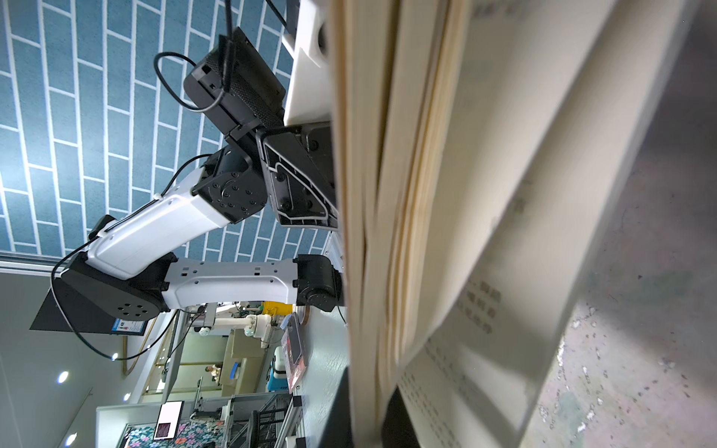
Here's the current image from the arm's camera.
the spot at pixel <235, 179> z distance from camera: 25.0 centimeters
range to the spot at pixel <285, 236>: 75.2 centimeters
the spot at pixel <121, 124> camera distance: 52.3 centimeters
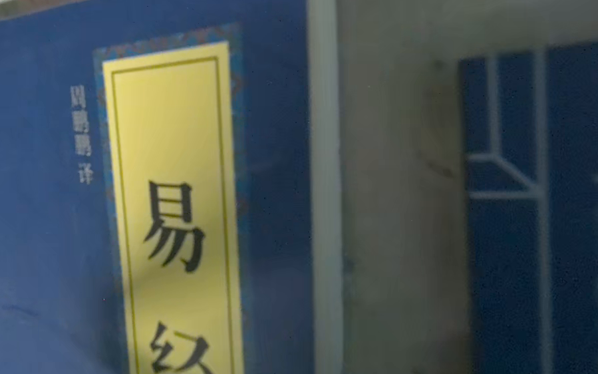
the spot at pixel <381, 90> z distance from camera: 8.9 centimeters
range to the spot at pixel <106, 32>: 8.0 centimeters
the spot at pixel <0, 60> camera distance: 9.0 centimeters
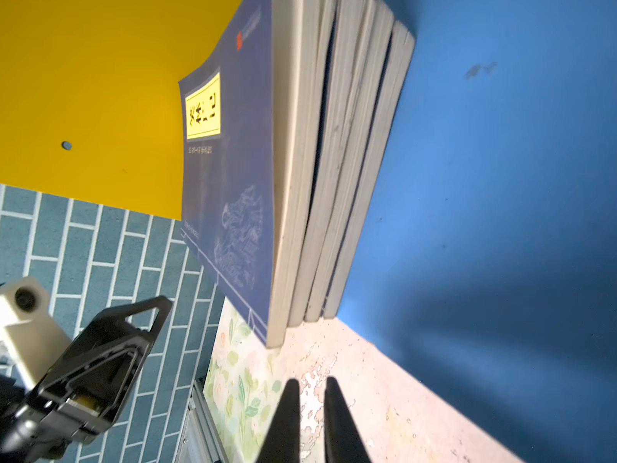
the spot at pixel <516, 69> z distance from camera: 8.9 centimeters
range to the spot at pixel <171, 142>: 23.5 centimeters
the spot at pixel <344, 96> camera distance: 10.6 centimeters
